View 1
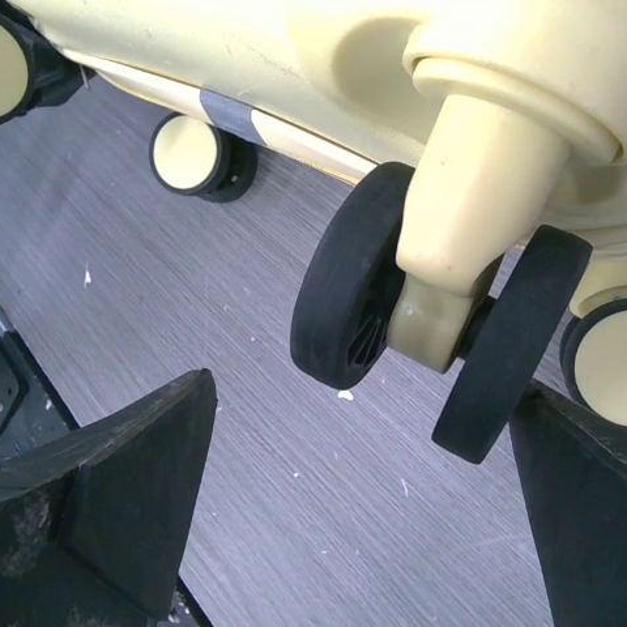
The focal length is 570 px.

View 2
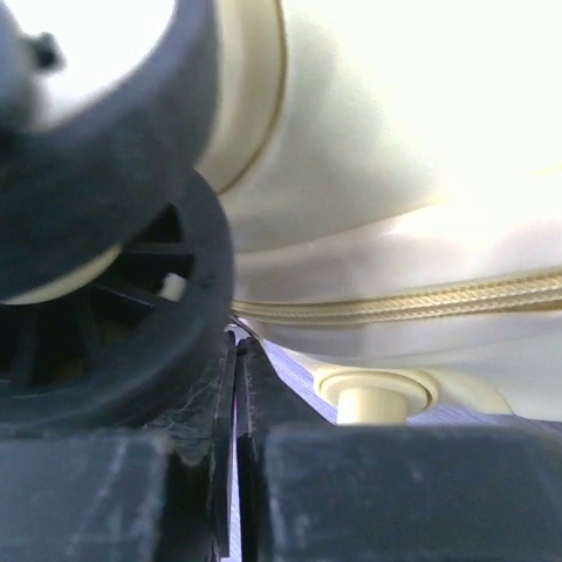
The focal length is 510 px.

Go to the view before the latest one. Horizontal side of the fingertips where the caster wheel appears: left
